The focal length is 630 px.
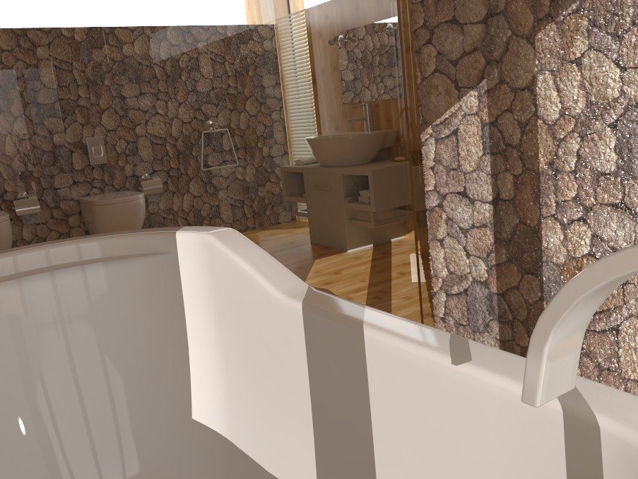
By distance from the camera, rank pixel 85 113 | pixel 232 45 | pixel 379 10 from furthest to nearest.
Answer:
1. pixel 232 45
2. pixel 85 113
3. pixel 379 10

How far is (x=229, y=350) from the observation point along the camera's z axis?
1.54 metres

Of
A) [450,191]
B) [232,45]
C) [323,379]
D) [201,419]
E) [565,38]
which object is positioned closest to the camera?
[323,379]

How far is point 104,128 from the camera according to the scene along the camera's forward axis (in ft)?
15.4

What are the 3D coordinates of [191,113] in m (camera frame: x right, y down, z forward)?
(-1.02, -1.01, 5.03)

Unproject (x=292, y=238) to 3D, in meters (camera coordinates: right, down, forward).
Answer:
(-0.20, -0.01, 4.92)

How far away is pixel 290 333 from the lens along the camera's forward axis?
1.28 m

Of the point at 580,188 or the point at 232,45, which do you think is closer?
the point at 580,188

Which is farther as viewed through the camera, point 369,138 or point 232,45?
point 232,45

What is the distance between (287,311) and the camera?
4.18ft

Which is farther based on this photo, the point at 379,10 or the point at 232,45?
the point at 232,45

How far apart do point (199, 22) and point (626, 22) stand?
3972mm

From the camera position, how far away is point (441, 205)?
232 centimetres

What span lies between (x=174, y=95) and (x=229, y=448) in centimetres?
389

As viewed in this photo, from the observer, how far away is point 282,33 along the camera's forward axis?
5332 mm

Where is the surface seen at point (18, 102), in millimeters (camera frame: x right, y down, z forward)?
(-2064, -945, 4354)

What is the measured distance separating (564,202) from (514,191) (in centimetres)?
19

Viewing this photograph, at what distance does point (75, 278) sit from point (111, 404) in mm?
344

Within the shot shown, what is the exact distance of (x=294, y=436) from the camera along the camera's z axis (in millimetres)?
1304

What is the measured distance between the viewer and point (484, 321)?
2.25 m

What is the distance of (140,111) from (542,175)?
3.63 m

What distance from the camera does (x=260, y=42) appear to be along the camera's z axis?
17.4 ft

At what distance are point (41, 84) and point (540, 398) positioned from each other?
4.74m
